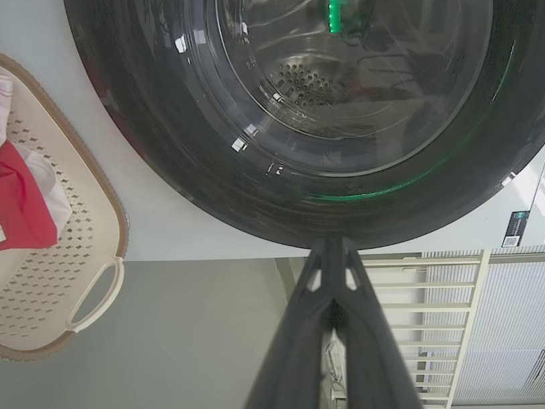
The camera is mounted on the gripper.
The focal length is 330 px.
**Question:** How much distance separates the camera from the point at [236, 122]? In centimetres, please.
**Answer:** 44 centimetres

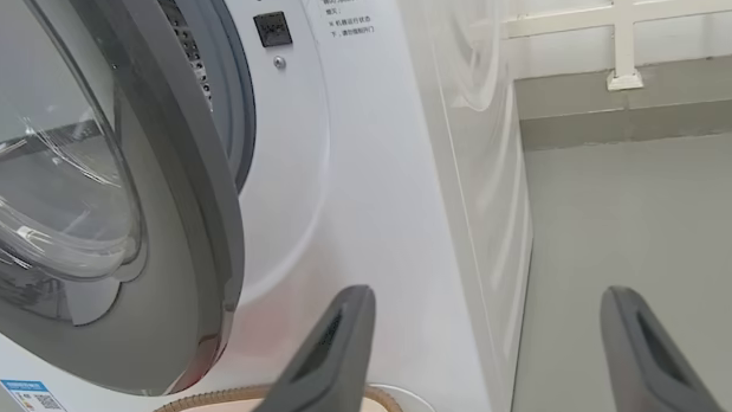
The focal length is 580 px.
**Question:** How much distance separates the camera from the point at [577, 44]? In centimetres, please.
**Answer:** 136 centimetres

